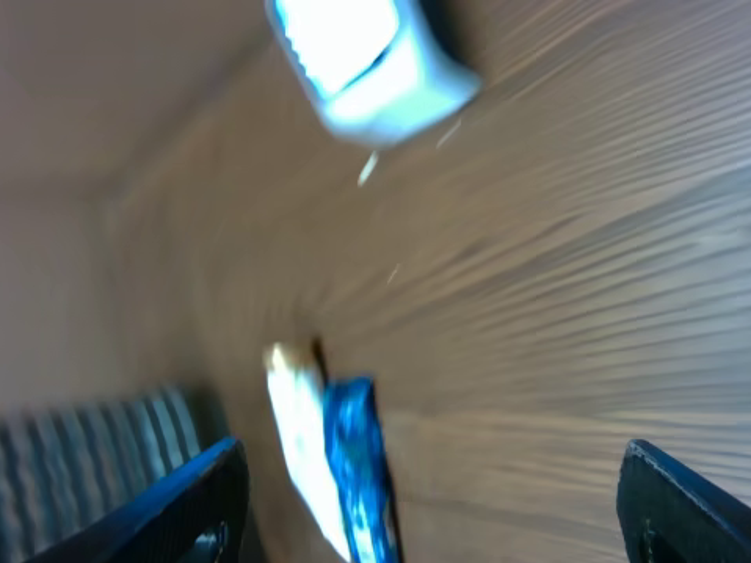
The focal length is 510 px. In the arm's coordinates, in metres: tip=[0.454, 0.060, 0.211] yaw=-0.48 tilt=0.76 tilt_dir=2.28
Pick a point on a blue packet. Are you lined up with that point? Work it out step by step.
Blue packet: at (353, 438)
Going straight down, the gripper lands at: (717, 295)
Error right in the picture ≈ -0.270 m
Error up in the picture ≈ -0.164 m
Picture right, in the arm's axes = (cos(yaw), sin(yaw)) = (cos(-0.48), sin(-0.48)) = (0.887, -0.462)
Picture up, in the arm's axes = (-sin(yaw), cos(yaw)) = (0.462, 0.887)
Move = error right · picture right + error up · picture up = -0.270 · (0.887, -0.462) + (-0.164) · (0.462, 0.887) = (-0.315, -0.021) m
New position = tip + move = (0.454, 0.060) + (-0.315, -0.021) = (0.139, 0.039) m
Distance to move = √((-0.315)² + (-0.021)²) = 0.316 m
Lined up (within 0.02 m)? 0.316 ≥ 0.02, so no
